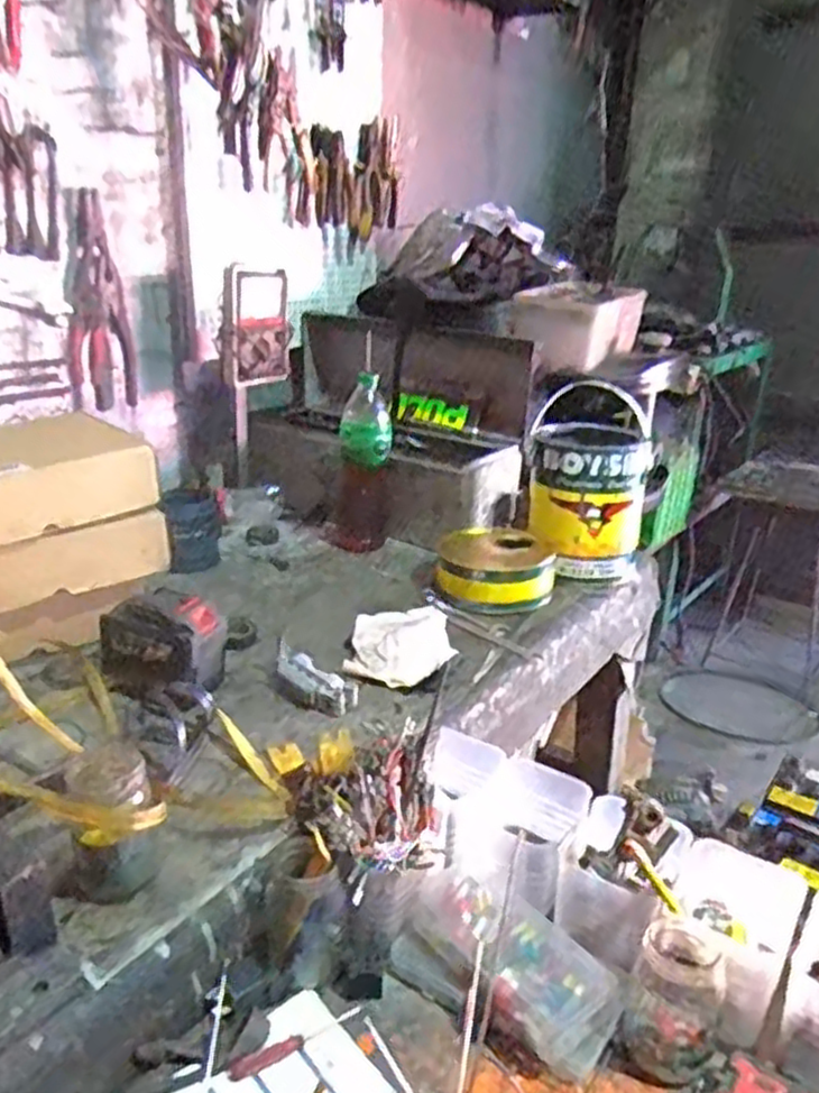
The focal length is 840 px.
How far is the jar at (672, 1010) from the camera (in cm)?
59.7
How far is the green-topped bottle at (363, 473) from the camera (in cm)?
130.5
